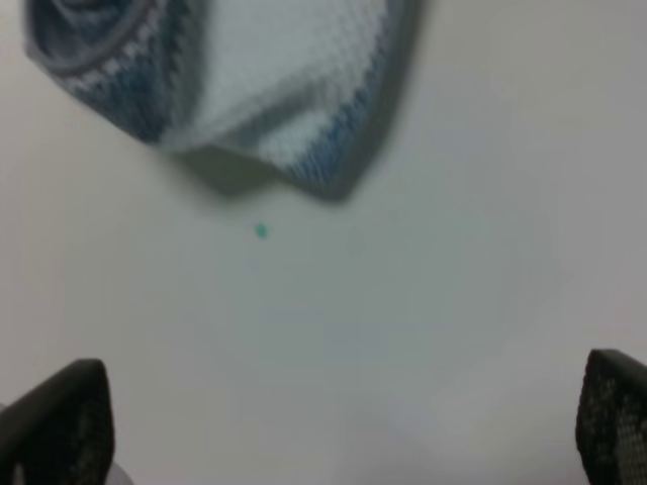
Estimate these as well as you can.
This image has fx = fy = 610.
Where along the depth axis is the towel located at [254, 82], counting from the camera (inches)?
11.1
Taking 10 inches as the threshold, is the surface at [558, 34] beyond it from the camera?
Yes
